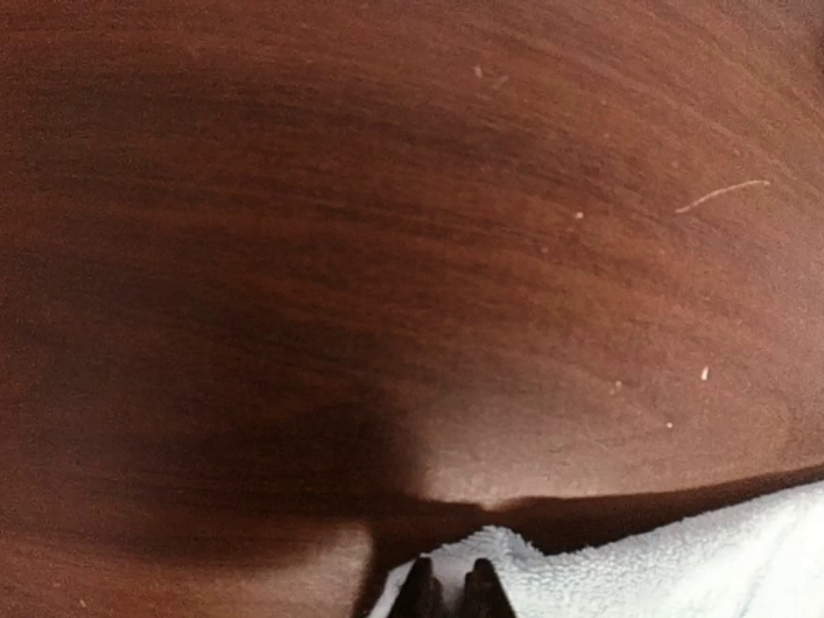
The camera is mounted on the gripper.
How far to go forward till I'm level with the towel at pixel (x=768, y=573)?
4.2 centimetres
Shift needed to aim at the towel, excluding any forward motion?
right by 15.3 centimetres, down by 8.3 centimetres
